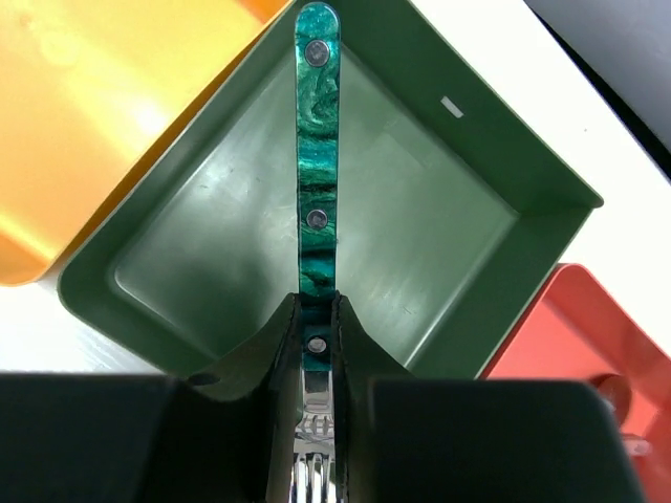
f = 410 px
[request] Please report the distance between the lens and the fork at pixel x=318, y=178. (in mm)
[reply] 117
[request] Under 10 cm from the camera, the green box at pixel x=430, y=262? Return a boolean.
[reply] false
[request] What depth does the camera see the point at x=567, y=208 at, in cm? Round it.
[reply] 24
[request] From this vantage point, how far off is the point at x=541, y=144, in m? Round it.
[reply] 0.21
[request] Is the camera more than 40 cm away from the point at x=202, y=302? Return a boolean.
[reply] false
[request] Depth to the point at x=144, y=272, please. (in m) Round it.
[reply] 0.22
